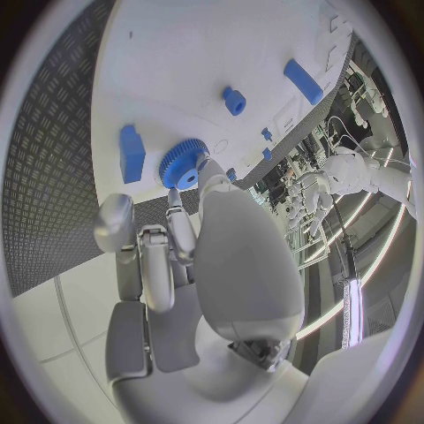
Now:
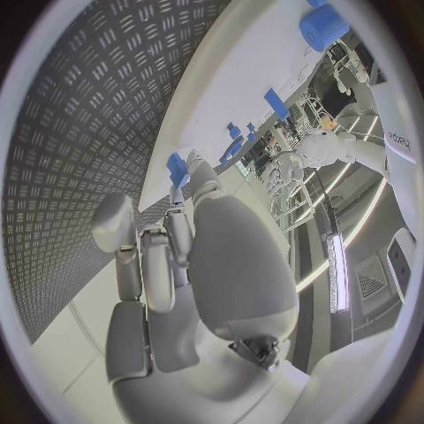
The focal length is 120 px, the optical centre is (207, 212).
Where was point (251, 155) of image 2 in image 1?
[265, 185]
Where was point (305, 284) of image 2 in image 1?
[311, 329]
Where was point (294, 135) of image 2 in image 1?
[313, 165]
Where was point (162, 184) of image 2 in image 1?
hidden
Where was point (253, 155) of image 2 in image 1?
[268, 184]
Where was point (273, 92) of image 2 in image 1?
[295, 62]
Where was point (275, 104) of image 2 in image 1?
[299, 77]
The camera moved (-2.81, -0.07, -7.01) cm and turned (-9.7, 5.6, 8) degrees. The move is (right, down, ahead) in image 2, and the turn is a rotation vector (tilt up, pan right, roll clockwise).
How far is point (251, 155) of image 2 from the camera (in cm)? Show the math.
Same point in image 1: (265, 185)
Lens distortion: too large to triangulate
Depth ≈ 197.8 cm
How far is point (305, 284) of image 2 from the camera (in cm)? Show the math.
Same point in image 1: (311, 329)
Lens distortion: too large to triangulate
Depth ≈ 125.6 cm
